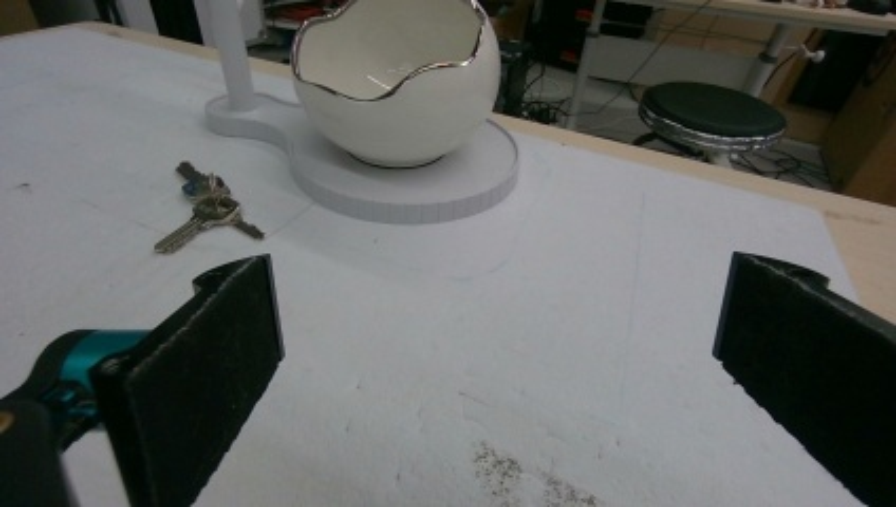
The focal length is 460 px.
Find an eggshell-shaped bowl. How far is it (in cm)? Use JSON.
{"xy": [396, 58], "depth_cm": 34.0}
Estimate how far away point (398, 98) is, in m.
0.249
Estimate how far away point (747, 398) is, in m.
0.203
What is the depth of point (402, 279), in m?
0.246
